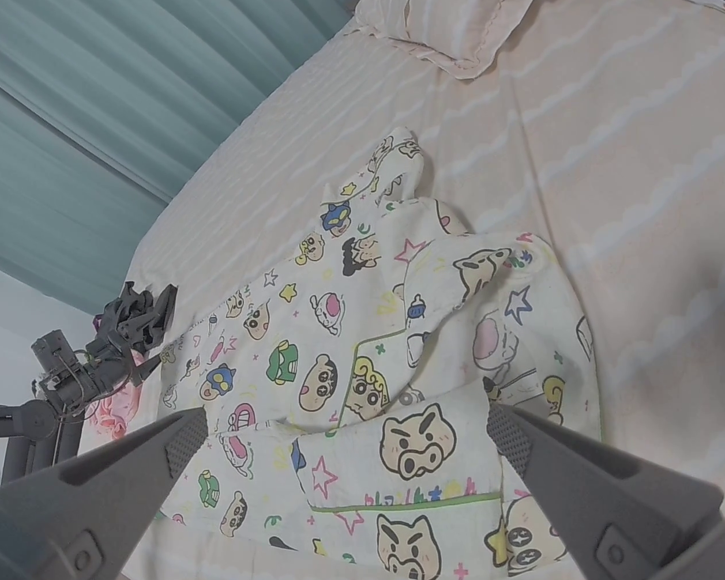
Pixel (x=303, y=239) or pixel (x=350, y=220): which one is farther away from the camera?
(A) pixel (x=303, y=239) (B) pixel (x=350, y=220)
-> A
Assess if pixel (x=191, y=56) is at a larger distance from the camera than pixel (x=72, y=336).
(A) Yes (B) No
-> B
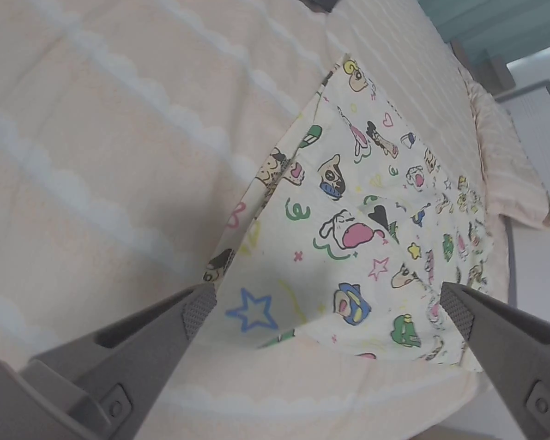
Pixel (x=456, y=78) or pixel (x=238, y=238): which one is farther away from the camera?
(A) pixel (x=456, y=78) (B) pixel (x=238, y=238)
-> A
Assess if pixel (x=389, y=50) is at a larger distance from the camera than pixel (x=189, y=369).
(A) No (B) Yes
-> B
